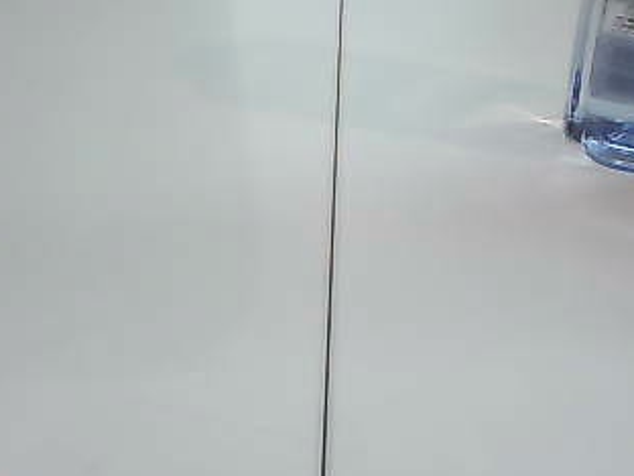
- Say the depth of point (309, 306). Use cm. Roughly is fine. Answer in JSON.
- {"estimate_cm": 31}
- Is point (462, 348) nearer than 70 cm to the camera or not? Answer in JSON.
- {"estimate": true}
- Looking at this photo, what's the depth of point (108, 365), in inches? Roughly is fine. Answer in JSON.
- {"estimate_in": 11}
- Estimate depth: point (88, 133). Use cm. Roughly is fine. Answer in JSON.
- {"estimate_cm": 40}
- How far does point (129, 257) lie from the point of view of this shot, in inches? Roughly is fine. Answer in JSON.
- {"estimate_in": 13}
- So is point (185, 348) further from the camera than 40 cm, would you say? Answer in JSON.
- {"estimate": false}
